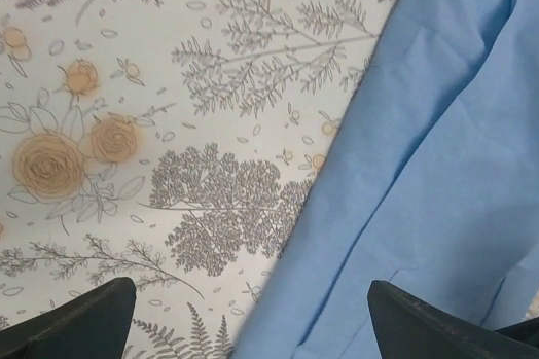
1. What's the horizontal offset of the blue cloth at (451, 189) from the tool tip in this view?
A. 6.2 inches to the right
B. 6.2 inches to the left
A. 6.2 inches to the right
